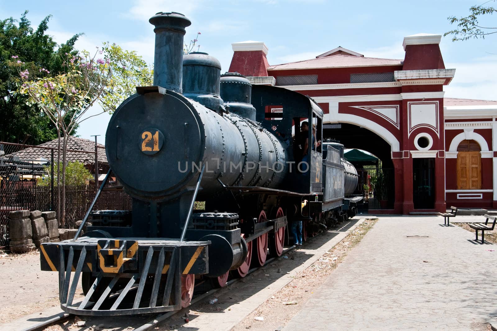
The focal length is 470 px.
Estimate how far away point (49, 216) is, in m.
10.508
